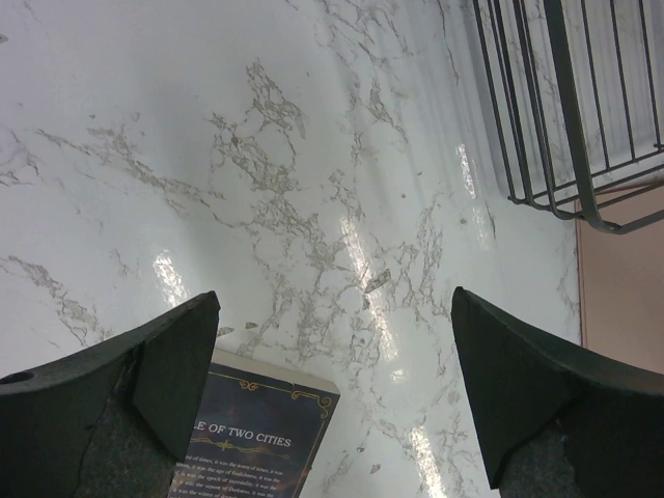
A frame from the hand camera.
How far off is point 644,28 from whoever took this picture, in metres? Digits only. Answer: 0.369
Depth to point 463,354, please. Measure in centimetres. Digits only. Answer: 13.6
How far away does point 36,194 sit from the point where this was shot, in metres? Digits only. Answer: 0.257
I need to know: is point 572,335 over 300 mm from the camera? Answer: yes
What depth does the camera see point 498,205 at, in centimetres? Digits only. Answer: 35.3
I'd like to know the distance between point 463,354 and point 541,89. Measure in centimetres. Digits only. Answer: 30.7
